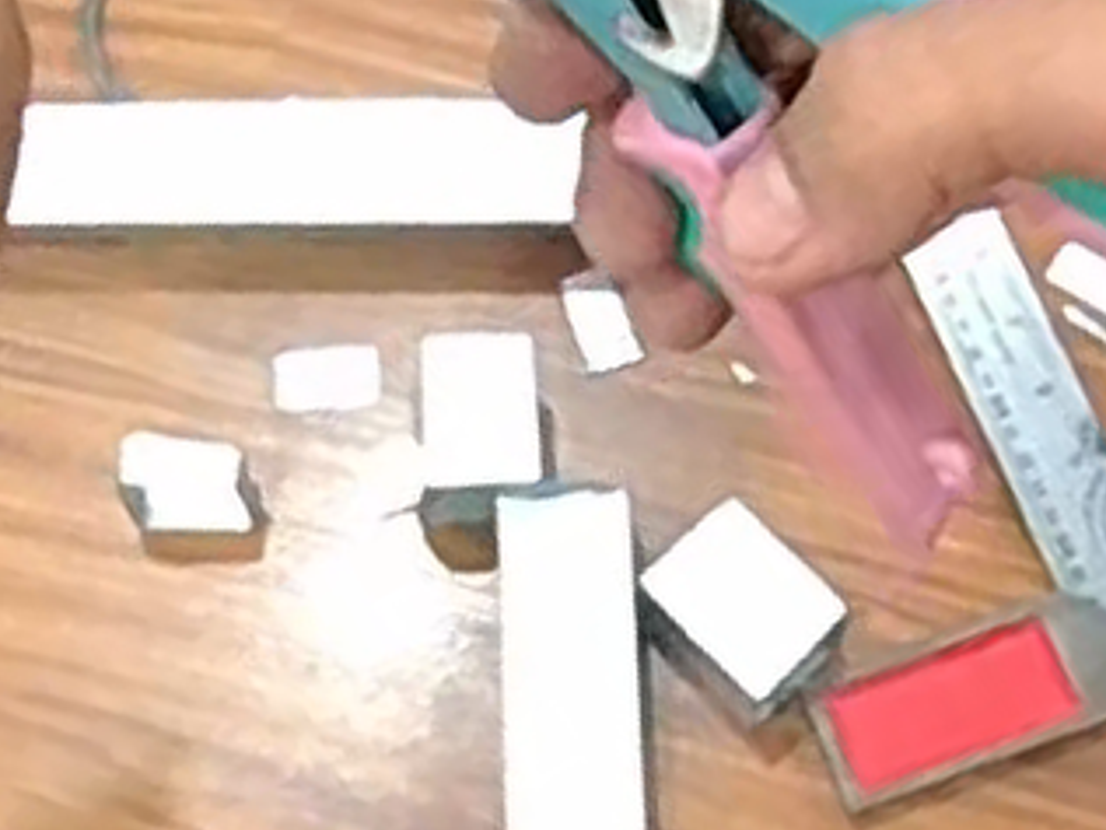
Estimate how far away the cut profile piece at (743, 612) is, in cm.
66.2
